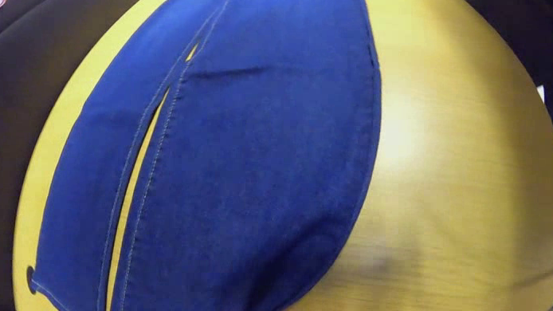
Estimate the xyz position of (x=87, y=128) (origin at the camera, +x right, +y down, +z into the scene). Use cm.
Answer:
(-23.1, -5.2, 25.5)

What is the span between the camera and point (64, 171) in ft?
0.783

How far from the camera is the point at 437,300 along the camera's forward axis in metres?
0.111

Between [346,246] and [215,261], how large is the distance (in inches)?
3.45

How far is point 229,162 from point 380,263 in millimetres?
131

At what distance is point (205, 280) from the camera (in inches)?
5.88

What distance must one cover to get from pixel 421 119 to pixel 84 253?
1.090 ft

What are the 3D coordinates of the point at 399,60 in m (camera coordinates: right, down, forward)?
(0.108, -0.101, 0.194)

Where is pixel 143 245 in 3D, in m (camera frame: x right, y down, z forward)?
(-0.109, 0.079, 0.175)

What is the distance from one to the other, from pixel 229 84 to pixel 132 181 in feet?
0.433

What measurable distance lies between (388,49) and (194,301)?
287 millimetres

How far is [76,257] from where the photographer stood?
186 millimetres

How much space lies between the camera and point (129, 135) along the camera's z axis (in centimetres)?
22.9

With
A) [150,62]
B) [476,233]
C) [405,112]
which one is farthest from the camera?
[150,62]

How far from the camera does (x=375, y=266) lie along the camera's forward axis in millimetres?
131

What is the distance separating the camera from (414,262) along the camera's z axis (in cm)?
12.6

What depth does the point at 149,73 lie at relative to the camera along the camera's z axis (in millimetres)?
261

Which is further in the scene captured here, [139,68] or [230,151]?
[139,68]

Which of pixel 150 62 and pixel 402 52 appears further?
pixel 150 62

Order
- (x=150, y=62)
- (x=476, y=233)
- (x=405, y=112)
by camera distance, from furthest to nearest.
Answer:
(x=150, y=62) → (x=405, y=112) → (x=476, y=233)

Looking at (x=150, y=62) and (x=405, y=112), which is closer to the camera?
(x=405, y=112)

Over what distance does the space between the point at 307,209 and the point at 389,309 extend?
0.090m

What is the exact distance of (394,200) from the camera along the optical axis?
5.75 inches
